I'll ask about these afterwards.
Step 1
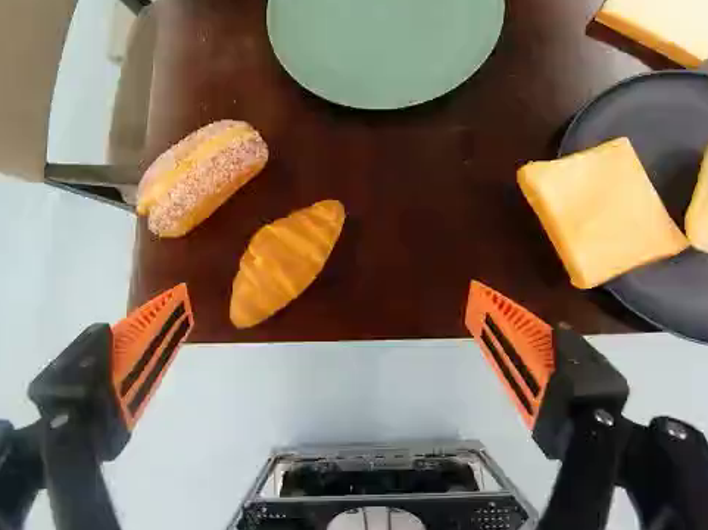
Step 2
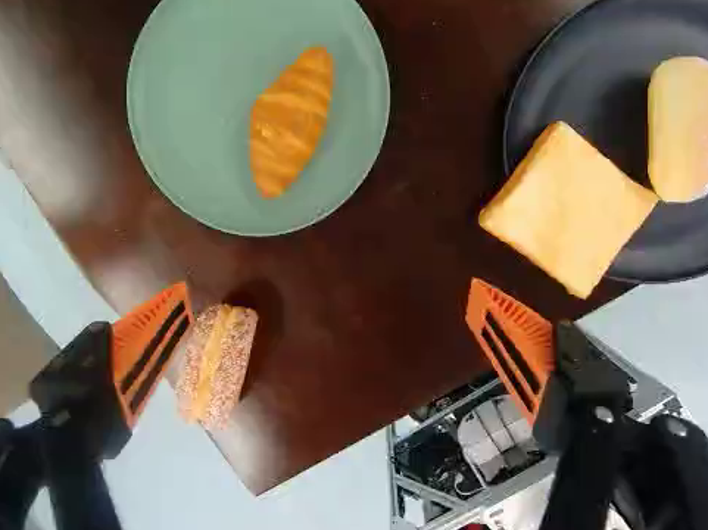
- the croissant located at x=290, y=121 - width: 6.5 cm
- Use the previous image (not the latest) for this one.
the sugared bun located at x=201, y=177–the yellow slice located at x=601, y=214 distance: 34.0 cm
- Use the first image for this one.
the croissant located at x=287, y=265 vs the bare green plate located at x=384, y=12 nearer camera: the croissant
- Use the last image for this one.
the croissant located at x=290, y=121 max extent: 12.7 cm
